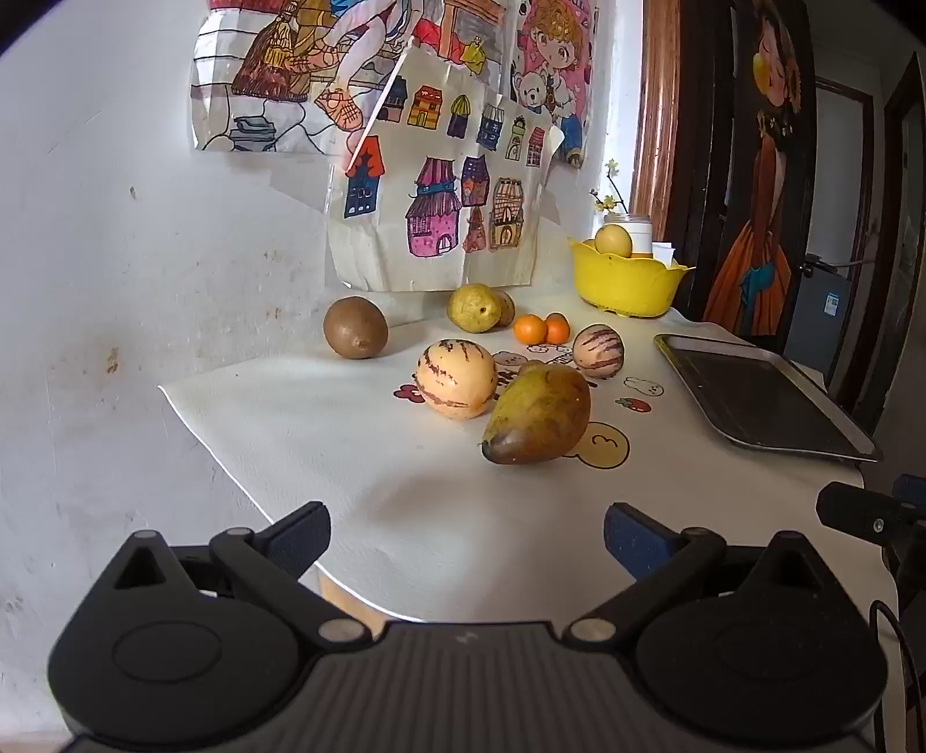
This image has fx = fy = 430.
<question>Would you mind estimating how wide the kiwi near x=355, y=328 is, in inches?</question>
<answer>2.1</answer>
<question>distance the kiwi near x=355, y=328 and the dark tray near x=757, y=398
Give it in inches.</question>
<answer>16.1</answer>
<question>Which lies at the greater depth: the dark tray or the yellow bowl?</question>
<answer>yellow bowl</answer>
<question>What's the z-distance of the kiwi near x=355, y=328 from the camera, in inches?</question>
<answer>13.3</answer>
